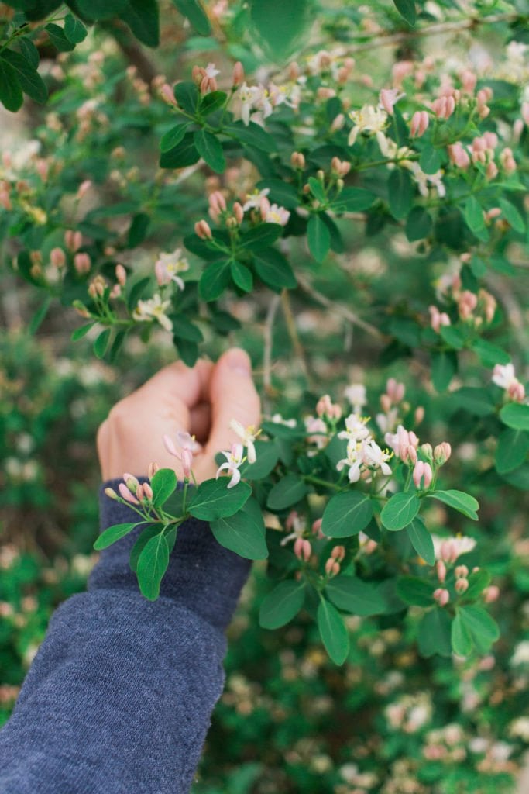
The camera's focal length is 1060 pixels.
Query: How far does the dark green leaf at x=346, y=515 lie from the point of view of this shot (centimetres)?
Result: 55.0
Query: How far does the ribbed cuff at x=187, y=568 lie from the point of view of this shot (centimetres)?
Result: 61.1
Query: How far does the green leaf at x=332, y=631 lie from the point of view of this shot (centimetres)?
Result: 57.7
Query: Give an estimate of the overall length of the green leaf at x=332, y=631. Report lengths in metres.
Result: 0.037
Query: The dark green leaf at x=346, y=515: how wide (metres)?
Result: 0.023
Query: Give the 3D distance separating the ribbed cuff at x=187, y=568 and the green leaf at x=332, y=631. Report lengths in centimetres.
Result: 9.3
